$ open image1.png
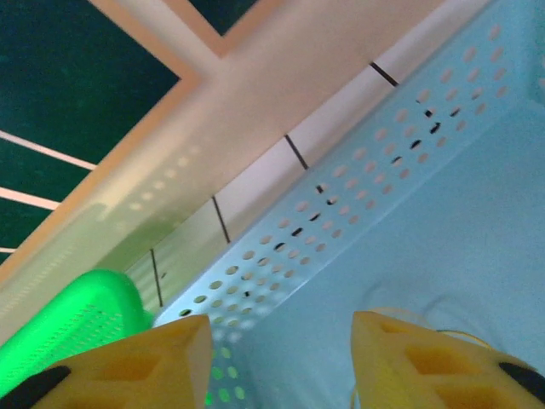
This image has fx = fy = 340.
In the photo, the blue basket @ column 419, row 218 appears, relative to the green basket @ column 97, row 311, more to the right.
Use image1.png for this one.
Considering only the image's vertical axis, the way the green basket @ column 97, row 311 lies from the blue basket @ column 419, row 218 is down.
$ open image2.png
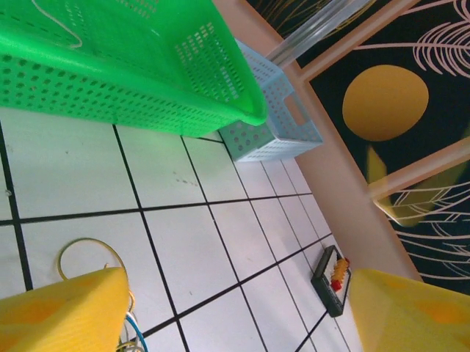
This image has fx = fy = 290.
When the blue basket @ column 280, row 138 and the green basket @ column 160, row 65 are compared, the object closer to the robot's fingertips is the blue basket.
